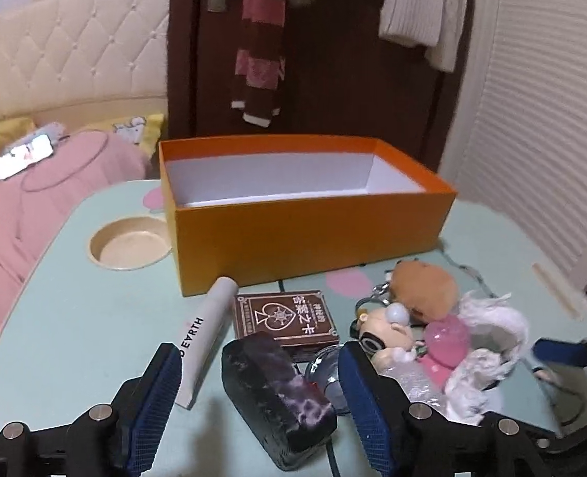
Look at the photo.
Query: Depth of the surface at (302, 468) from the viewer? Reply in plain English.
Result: The surface at (302, 468) sits about 11.8 cm away.
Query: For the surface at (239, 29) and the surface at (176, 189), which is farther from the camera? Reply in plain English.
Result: The surface at (239, 29), I'd say.
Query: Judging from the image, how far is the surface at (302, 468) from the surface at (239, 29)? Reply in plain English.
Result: Estimated: 80.9 cm.
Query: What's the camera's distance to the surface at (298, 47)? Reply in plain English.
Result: Approximately 67.7 cm.
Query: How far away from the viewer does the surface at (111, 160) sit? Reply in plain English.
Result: I'd say 53.3 cm.
